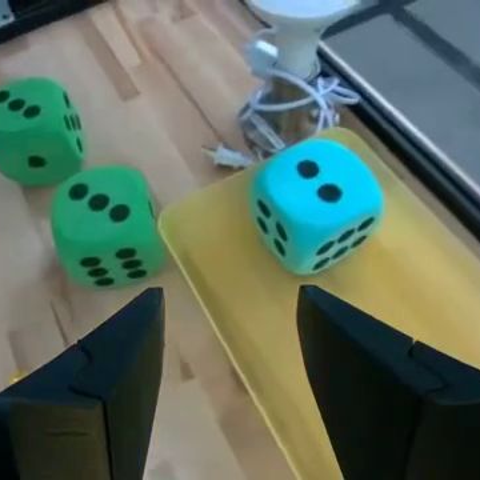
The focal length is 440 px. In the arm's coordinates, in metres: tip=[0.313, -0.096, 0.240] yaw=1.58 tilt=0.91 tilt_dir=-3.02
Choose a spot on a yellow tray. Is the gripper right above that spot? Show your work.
Yellow tray: pixel (412, 279)
Where the gripper would land: (264, 439)
Gap right in the image ≈ 0.136 m
Gap up in the image ≈ 0.124 m
Image right, in the arm's axes = (cos(yaw), sin(yaw)) = (cos(1.58), sin(1.58)) = (-0.009, 1.000)
Image up, in the arm's axes = (-sin(yaw), cos(yaw)) = (-1.000, -0.009)
Move = gap right × image right + gap up × image up = 0.136 × (-0.009, 1.000) + 0.124 × (-1.000, -0.009) = (-0.125, 0.135) m
New position = tip + move = (0.313, -0.096) + (-0.125, 0.135) = (0.188, 0.039) m
Distance to move = √((-0.125)² + 0.135²) = 0.184 m
Lined up (within 0.02 m)? 0.184 ≥ 0.02, so no
